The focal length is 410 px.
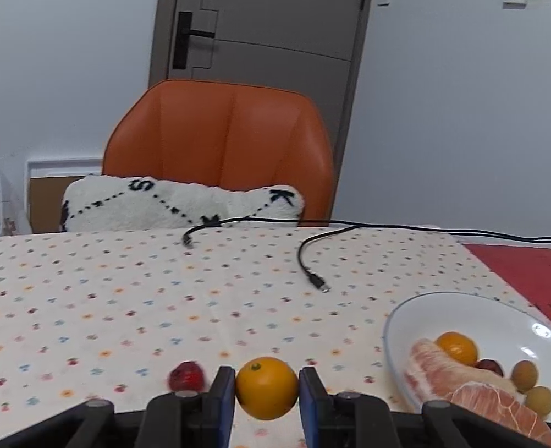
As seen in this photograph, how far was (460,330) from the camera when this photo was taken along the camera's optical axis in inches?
13.00

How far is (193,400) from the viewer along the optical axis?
0.330 feet

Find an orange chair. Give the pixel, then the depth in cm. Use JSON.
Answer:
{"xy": [219, 154], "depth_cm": 87.8}

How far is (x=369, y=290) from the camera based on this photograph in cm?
41.0

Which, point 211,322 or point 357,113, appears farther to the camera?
point 357,113

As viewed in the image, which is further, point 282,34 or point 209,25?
point 282,34

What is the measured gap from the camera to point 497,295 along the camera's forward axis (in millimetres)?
443

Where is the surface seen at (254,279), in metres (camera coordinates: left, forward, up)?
(0.020, 0.398, -0.054)

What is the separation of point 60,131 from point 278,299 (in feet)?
4.74

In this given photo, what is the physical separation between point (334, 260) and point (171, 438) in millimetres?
400

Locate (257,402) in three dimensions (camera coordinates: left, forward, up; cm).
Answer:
(0.6, 13.3, -6.1)

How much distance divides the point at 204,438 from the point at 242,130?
32.23 inches

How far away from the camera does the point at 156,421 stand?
0.08 m

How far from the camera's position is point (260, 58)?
1.60 meters

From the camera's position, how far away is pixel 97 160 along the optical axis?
1519 mm

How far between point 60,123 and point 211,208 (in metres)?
1.06

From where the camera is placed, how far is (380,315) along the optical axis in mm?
365

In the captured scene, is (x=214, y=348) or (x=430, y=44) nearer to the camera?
(x=214, y=348)
